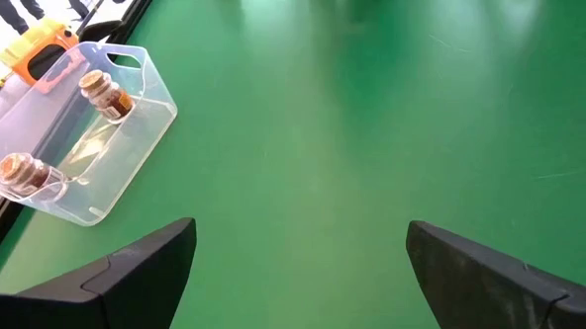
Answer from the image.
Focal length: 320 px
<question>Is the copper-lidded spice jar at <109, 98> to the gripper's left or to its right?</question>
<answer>left</answer>
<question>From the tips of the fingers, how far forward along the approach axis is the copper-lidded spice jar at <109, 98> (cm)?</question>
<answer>29.5</answer>
